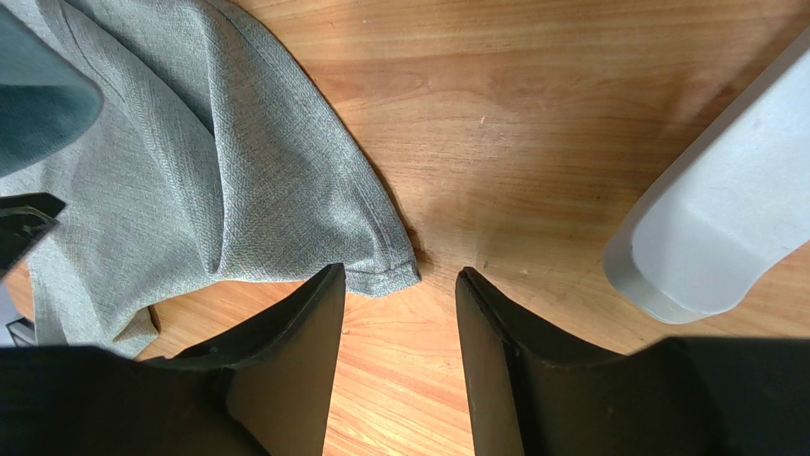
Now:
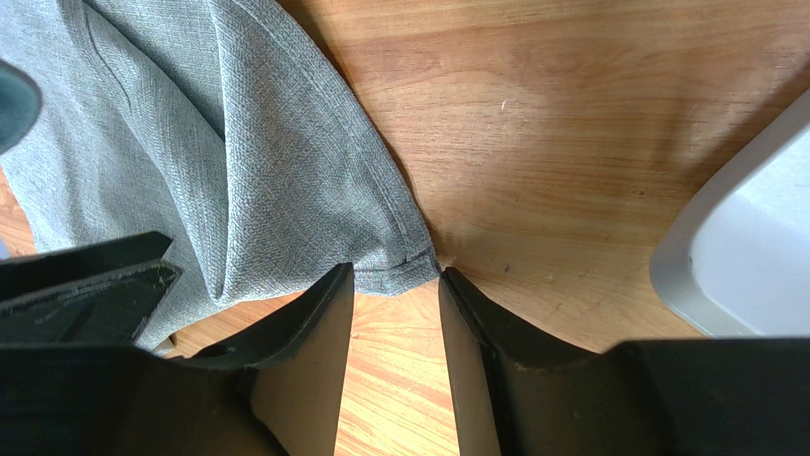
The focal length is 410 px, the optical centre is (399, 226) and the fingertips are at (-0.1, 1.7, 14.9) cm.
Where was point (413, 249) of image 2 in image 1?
[396, 258]
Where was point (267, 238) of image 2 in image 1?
[263, 231]
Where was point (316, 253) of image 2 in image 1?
[308, 257]
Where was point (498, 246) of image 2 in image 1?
[478, 244]
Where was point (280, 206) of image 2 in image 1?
[278, 208]
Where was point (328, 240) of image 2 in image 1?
[320, 248]
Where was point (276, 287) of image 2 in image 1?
[265, 278]
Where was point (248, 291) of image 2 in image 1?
[240, 274]
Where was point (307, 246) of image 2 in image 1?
[300, 250]
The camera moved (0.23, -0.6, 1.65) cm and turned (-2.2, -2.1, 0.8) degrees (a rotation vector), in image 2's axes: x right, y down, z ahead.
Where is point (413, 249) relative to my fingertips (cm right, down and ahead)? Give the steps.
Match in image 1: (396, 258)
Lens distortion: small
With the camera's turn undone = (396, 258) rotated by (2.2, 2.1, -0.8) degrees = (411, 242)
Disparity in y = 242 − 249 = -7 px, too small to triangulate
Depth ≈ 15.0 cm
Right of the camera = (x − centre x) × depth ÷ focal length = (413 − 399) × 15.0 ÷ 410 = 0.5 cm
Down from the camera = (y − centre y) × depth ÷ focal length = (249 − 226) × 15.0 ÷ 410 = 0.8 cm
From the fingertips = (right, down, depth) − fingertips = (0.5, 0.8, 15.0) − (-0.1, 1.7, 14.9) = (0.6, -0.9, 0.1) cm
Is that point where the fingertips would close? maybe
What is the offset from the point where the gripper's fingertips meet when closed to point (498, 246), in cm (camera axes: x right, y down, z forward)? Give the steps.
Match in image 1: (478, 244)
Lens distortion: small
With the camera's turn undone = (478, 244) rotated by (2.2, 2.1, -0.8) degrees = (494, 227)
Disparity in y = 227 − 246 = -19 px
Pixels from centre = 227 − 226 = 1 px
Depth = (focal length × move down − pixels from centre × move ahead) ÷ disparity = (410 × (-0.6) − 1 × 1.65) ÷ (-19) = (-246 − 1.65) ÷ (-19) = -247.65 ÷ (-19) = 13.0 cm
Right of the camera = (x − centre x) × depth ÷ focal length = (498 − 399) × 13.0 ÷ 410 = 3.1 cm
Down from the camera = (y − centre y) × depth ÷ focal length = (246 − 226) × 13.0 ÷ 410 = 0.6 cm
From the fingertips = (right, down, depth) − fingertips = (3.1, 0.6, 13.0) − (-0.1, 1.7, 14.9) = (3.2, -1.1, -1.9) cm
Is that point where the fingertips would close? no
